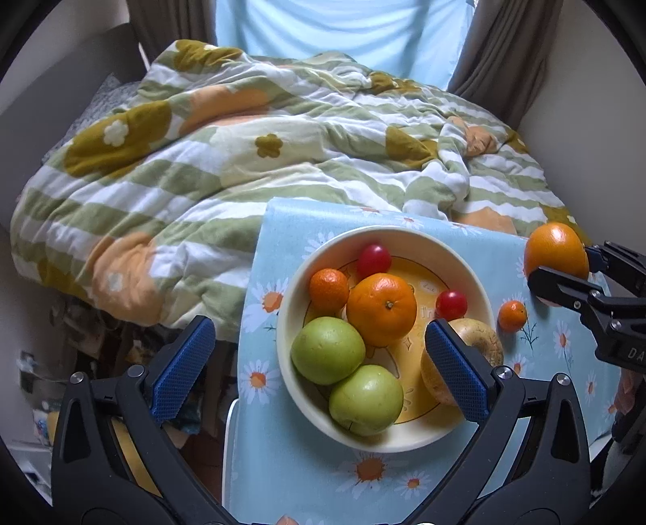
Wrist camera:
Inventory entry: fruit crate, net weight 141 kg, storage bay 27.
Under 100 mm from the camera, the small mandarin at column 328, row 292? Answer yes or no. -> No.
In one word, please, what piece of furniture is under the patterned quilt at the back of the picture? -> Bed
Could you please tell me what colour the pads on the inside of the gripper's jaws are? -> The gripper pads are blue.
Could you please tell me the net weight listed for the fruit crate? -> 141 kg
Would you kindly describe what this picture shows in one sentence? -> A black gripper with blue pads reaches towards a bowl of fruit on a table with a light blue floral cloth, while another gripper holds an orange on the right and a bed with a patterned quilt stands behind.
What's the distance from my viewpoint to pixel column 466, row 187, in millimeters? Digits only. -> 513
